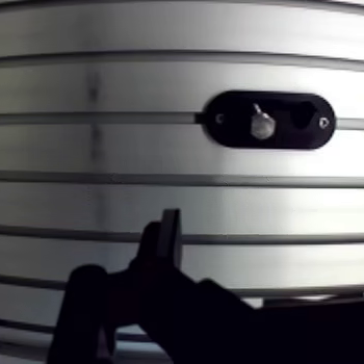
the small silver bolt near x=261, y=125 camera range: 26 cm
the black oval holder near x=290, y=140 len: 11 cm
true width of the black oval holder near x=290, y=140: 4 cm
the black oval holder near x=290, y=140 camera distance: 31 cm
